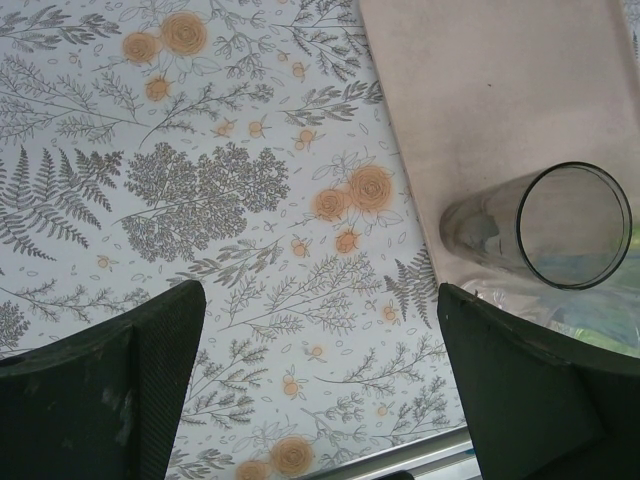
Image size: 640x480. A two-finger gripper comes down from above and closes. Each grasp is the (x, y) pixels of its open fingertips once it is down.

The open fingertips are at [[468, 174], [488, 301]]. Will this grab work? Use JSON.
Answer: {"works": false, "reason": "slips"}

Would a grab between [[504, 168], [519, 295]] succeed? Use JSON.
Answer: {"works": true}

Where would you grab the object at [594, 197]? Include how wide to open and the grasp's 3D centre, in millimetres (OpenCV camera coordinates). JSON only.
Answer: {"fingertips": [[509, 282], [540, 159]], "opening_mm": 90, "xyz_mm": [148, -14, 276]}

